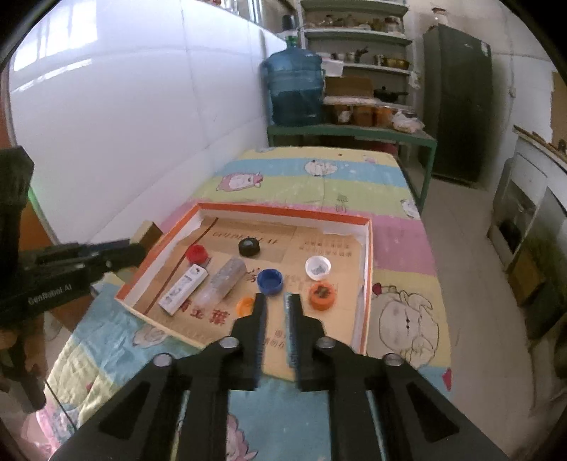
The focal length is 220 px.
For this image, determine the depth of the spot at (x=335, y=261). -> Approx. 0.278 m.
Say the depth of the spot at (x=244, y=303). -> Approx. 0.236 m.
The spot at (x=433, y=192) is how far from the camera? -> Approx. 1.381 m.
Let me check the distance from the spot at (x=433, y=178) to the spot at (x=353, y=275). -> Approx. 1.932 m.
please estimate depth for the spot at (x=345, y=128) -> Approx. 0.844 m.
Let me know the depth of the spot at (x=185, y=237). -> Approx. 0.351 m.
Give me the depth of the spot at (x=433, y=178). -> Approx. 1.548 m.
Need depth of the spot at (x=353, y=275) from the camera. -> Approx. 0.255 m.
